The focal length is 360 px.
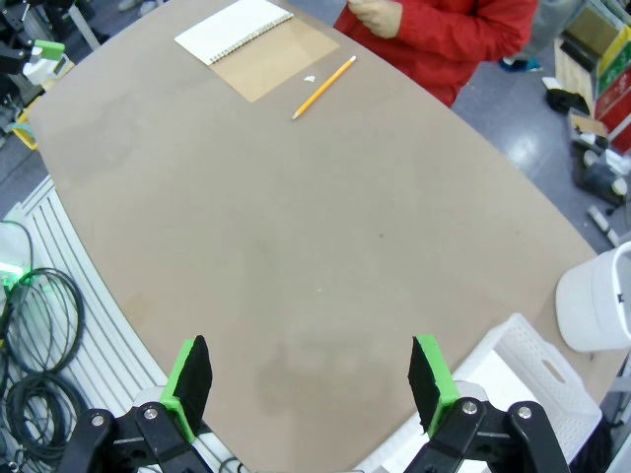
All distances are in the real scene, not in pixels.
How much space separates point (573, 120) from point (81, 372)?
2.317m

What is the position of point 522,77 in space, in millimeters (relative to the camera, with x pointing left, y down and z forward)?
(-1216, -994, 1704)

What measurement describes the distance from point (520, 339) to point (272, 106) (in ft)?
1.645

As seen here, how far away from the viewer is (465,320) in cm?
44.5

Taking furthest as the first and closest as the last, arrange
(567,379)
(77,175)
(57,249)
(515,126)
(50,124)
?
(515,126) > (57,249) > (50,124) > (77,175) > (567,379)

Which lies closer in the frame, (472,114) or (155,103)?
(155,103)

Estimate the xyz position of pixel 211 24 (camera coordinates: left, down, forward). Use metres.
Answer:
(0.219, -0.463, 0.627)

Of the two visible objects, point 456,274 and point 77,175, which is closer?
point 456,274

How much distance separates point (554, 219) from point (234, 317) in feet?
1.676

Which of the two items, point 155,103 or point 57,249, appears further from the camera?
point 57,249

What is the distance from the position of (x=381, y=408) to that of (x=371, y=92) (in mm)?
486

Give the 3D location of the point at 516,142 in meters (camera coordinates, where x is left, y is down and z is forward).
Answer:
(-1.009, -0.520, 1.561)

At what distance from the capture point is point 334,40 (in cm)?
60.0

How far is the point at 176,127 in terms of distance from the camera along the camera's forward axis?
54.6 cm

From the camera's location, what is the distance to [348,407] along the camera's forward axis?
1.366ft

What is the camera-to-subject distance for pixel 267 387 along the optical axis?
16.75 inches

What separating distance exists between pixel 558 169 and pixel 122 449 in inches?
78.40

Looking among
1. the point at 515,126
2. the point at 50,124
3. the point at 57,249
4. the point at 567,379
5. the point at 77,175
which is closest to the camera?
the point at 567,379

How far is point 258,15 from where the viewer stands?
2.057 feet

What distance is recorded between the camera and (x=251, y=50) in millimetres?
597

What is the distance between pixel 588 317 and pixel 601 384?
0.165 m

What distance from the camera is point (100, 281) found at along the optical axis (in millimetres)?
613

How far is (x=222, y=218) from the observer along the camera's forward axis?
0.495 metres
